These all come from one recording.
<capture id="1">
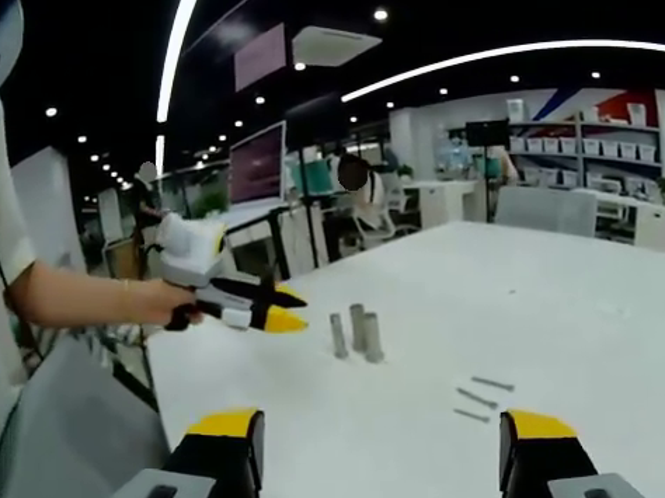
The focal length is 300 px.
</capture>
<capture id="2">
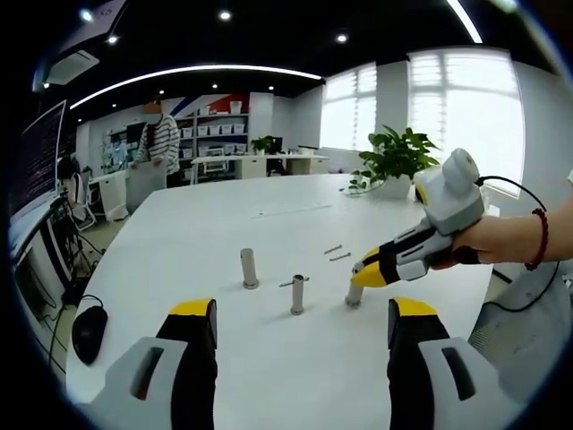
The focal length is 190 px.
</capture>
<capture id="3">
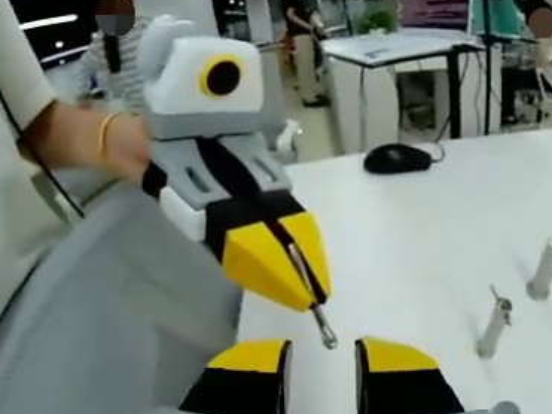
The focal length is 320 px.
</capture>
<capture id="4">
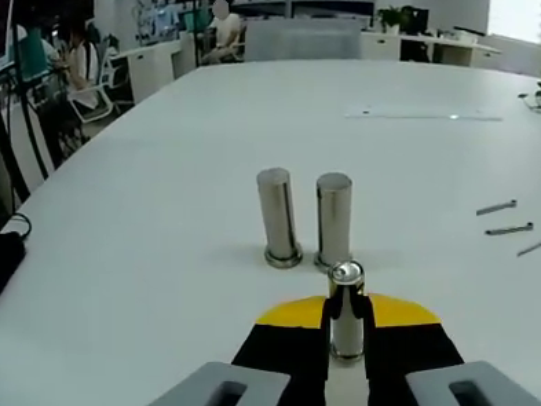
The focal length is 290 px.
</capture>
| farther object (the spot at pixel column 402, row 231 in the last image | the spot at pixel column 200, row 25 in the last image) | the spot at pixel column 200, row 25 in the last image |
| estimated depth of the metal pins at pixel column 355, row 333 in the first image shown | 39.7 cm |
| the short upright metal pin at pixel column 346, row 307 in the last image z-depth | 11.2 cm |
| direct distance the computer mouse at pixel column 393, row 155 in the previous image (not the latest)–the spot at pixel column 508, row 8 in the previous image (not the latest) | 161.9 cm |
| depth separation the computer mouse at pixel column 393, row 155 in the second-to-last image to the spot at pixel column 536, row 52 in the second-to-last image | 91.0 cm |
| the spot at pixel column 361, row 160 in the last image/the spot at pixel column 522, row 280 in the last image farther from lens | the spot at pixel column 361, row 160 in the last image |
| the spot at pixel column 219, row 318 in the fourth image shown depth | 16.7 cm |
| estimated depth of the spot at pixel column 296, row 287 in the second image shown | 22.1 cm |
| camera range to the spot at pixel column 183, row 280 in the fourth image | 19.4 cm |
